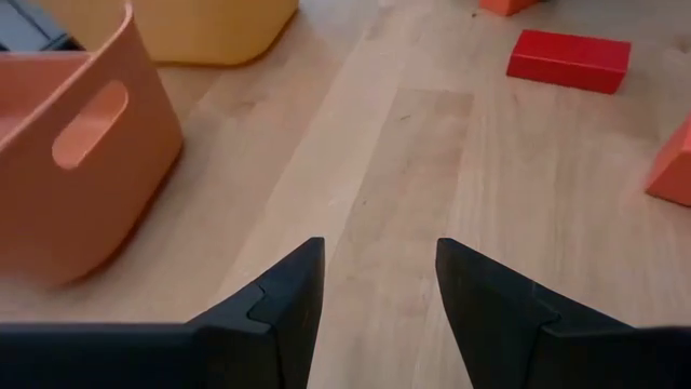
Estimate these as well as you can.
(1) I'm about to grab the red block at (x=574, y=61). How wide is it? Answer in inches. Answer in a sentence.
Solution: Measured across, the red block at (x=574, y=61) comes to 1.2 inches.
(2) Tell which is farther away: the red block at (x=574, y=61) or the long orange wooden block at (x=671, y=173). Answer in a sentence.
Solution: In this photo, of the red block at (x=574, y=61) and the long orange wooden block at (x=671, y=173), the more distant one is the red block.
